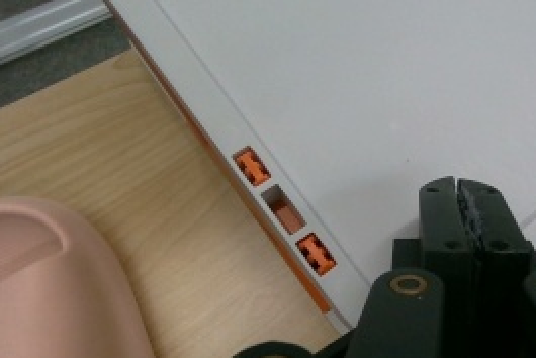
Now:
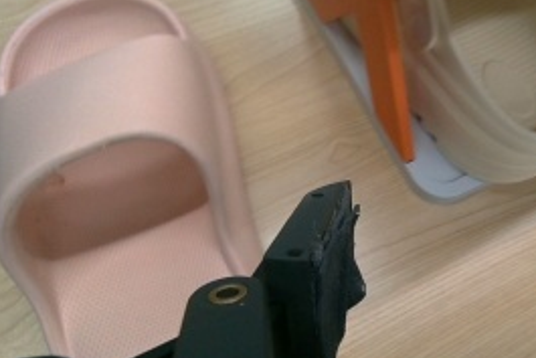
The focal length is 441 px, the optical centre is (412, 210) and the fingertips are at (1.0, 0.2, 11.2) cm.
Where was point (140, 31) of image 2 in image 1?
[22, 248]
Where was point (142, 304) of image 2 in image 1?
out of view
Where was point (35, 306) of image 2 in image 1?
out of view
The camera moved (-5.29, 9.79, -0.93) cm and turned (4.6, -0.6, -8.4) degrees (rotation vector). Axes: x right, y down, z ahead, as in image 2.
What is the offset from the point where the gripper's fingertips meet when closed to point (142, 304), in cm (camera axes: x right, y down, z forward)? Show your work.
Same point in image 1: out of view, so can't triangulate
Depth ≈ 18.8 cm
Right of the camera ≈ -11.7 cm
Down from the camera ≈ 4.0 cm
Offset = (right, down, depth) − fingertips = (-11.7, 4.0, 18.8) − (1.0, 0.2, 11.2) = (-12.7, 3.8, 7.6) cm
Between the fingers? no
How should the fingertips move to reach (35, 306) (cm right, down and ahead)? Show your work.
Same point in image 1: out of view, so can't triangulate
Depth ≈ 17.5 cm
Right of the camera ≈ -15.2 cm
Down from the camera ≈ 3.9 cm
Offset = (right, down, depth) − fingertips = (-15.2, 3.9, 17.5) − (1.0, 0.2, 11.2) = (-16.2, 3.7, 6.3) cm
Between the fingers? no
